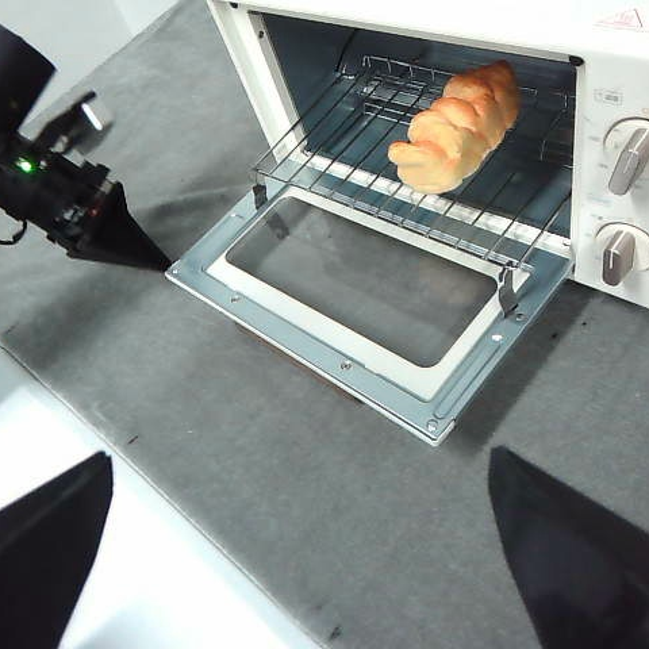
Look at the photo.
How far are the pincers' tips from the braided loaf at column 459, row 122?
about 35 cm
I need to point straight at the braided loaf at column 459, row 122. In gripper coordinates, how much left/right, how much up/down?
right by 11 cm, then up by 5 cm
